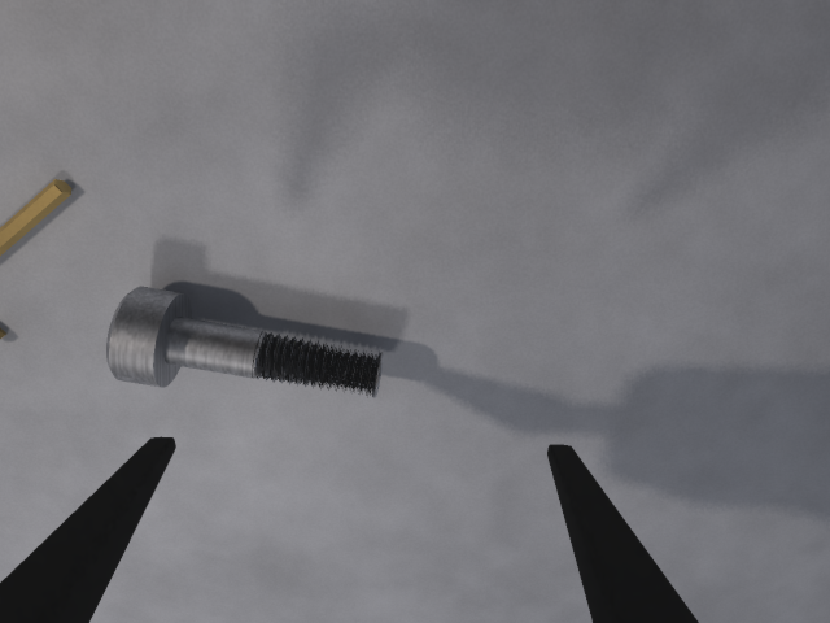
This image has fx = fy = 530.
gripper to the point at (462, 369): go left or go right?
That's right.
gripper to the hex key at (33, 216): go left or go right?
left
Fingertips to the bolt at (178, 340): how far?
7.4 centimetres from the fingertips.
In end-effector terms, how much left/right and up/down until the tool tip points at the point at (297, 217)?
It needs 2.4 centimetres to the left and 3.4 centimetres up.
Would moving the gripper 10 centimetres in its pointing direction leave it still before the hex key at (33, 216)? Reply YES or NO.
NO.
